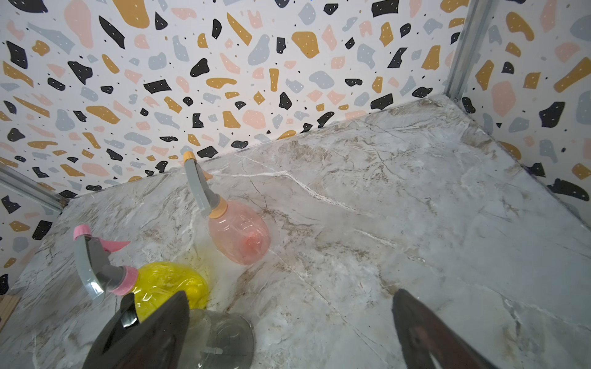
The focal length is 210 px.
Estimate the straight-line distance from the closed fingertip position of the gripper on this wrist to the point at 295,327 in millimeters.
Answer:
250

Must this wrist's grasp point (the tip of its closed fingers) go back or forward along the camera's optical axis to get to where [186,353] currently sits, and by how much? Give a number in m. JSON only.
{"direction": "forward", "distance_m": 0.118}

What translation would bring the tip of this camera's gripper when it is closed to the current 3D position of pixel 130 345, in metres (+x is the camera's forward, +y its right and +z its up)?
(-0.031, -0.050, 0.004)

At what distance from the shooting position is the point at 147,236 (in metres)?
0.47

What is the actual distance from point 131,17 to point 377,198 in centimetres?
54.4

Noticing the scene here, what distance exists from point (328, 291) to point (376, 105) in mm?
441

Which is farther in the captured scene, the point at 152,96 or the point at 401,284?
the point at 152,96

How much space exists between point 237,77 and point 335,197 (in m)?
0.33

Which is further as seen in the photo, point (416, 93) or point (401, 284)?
point (416, 93)

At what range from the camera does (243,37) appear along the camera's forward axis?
16.19 inches

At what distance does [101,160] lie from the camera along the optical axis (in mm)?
587

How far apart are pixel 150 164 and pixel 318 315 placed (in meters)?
0.60

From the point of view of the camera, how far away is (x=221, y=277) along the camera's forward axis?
37.2cm

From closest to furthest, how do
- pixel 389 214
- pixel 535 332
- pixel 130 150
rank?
pixel 535 332
pixel 389 214
pixel 130 150

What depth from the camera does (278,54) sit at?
43.8 cm

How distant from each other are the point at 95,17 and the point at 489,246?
0.73 meters

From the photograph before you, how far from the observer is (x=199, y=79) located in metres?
0.46

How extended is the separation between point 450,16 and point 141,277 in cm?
68.3

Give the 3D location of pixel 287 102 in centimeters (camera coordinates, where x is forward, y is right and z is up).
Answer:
(51.5, -0.9, 18.8)

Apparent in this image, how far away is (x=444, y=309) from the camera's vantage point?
26.8cm

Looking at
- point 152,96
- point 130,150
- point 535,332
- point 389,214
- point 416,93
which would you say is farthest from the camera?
point 130,150

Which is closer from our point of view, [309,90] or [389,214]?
[389,214]

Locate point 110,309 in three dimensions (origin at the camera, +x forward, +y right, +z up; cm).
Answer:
(39.3, -34.4, -22.4)

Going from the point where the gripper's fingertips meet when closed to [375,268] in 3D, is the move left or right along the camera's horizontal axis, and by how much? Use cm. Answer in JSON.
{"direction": "right", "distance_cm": 12.8}

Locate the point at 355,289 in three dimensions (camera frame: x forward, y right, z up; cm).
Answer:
(30.8, 9.5, -14.8)

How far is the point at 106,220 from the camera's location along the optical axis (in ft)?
1.79

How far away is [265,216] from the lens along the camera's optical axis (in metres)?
0.42
